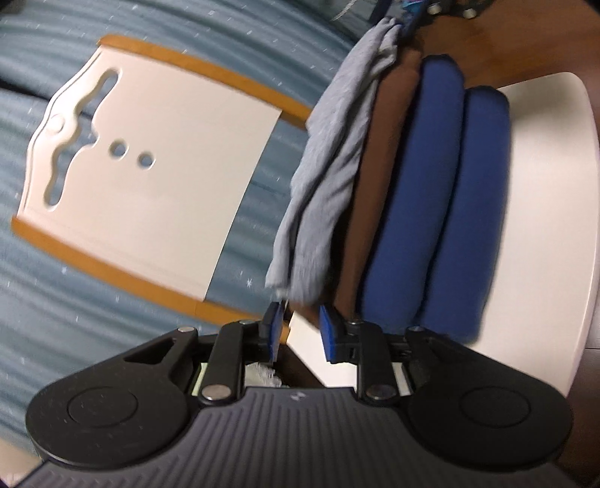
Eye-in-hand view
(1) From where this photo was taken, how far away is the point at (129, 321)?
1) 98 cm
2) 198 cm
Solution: 1
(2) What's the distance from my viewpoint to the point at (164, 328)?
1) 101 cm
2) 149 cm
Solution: 1
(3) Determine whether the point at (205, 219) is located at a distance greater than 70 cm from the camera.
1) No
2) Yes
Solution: 1
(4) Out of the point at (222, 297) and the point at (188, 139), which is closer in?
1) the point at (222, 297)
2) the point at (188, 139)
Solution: 2
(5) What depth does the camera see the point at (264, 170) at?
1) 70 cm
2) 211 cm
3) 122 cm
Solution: 3
